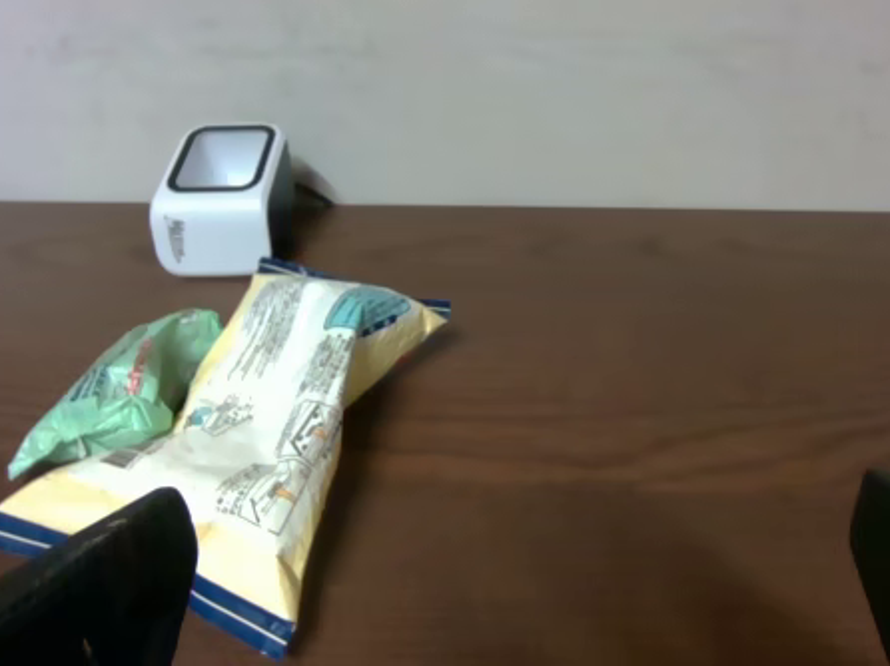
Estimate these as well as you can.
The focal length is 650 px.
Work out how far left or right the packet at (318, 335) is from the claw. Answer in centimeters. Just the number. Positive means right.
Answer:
-9.8
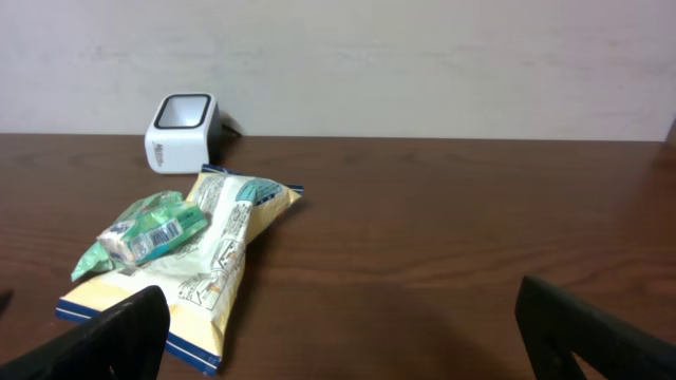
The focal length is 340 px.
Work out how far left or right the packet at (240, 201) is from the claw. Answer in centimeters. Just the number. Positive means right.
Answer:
-9.2
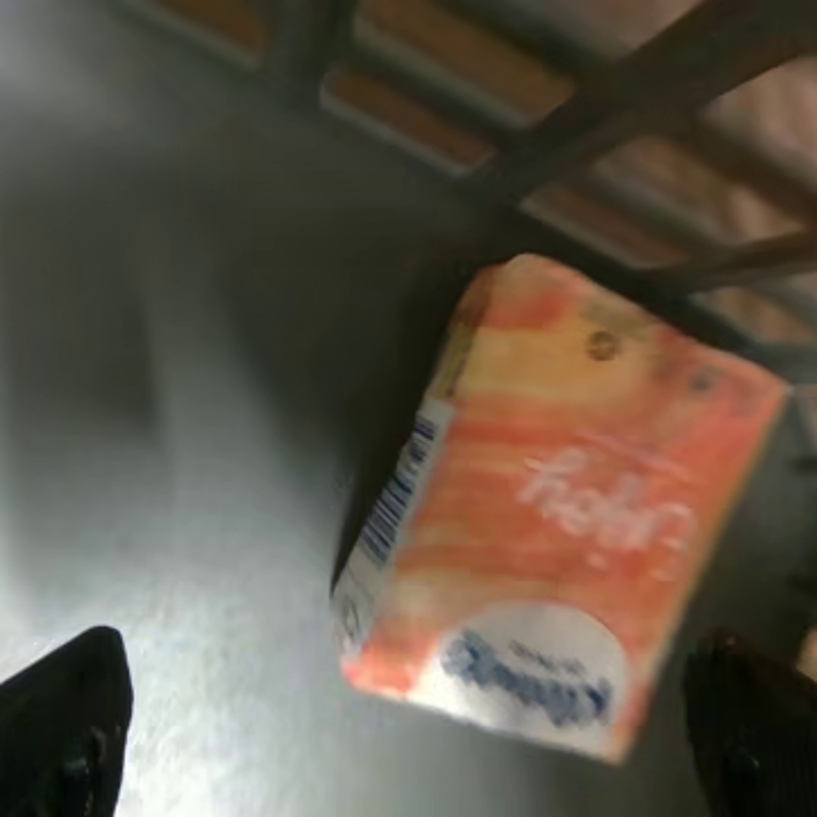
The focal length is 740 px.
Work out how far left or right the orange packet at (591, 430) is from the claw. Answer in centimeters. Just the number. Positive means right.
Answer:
2.9
